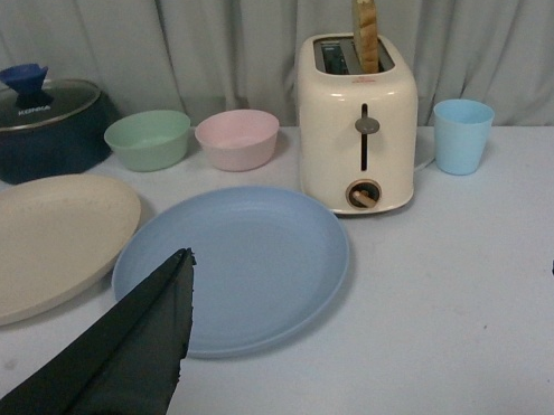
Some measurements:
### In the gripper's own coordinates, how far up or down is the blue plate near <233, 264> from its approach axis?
Down 0.258 metres.

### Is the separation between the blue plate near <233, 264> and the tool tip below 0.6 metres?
Yep.

